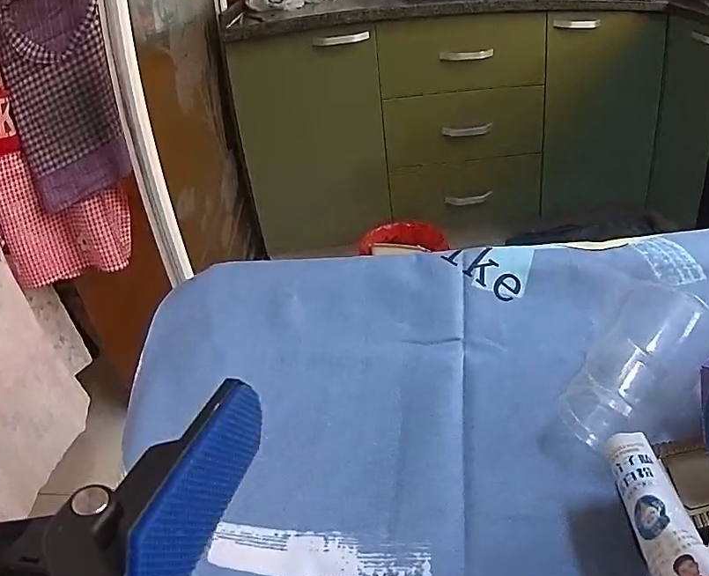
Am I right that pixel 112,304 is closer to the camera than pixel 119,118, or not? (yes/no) no
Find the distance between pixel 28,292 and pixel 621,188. approx. 66.0 in
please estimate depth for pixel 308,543 approx. 10.4 in
